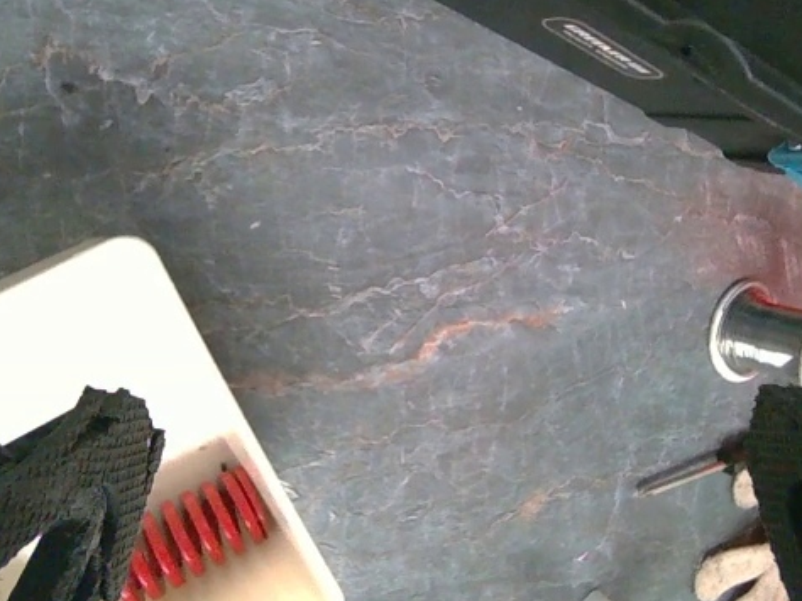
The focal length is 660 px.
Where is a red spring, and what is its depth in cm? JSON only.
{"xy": [195, 529], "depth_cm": 24.2}
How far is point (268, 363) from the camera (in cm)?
26.3
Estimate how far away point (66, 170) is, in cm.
22.4
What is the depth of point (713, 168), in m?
0.371
